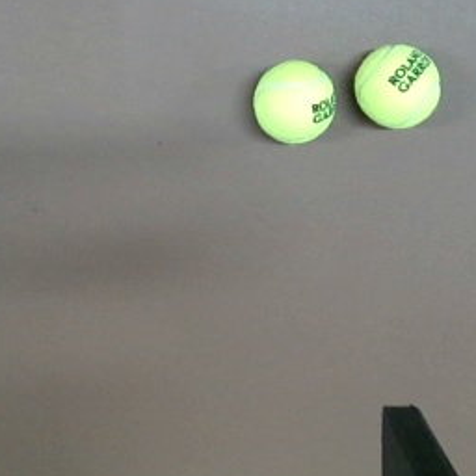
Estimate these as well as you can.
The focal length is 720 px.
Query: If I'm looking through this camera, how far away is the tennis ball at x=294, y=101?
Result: Approximately 22.5 in.
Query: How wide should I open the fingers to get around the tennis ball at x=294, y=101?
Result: Approximately 2.6 in.
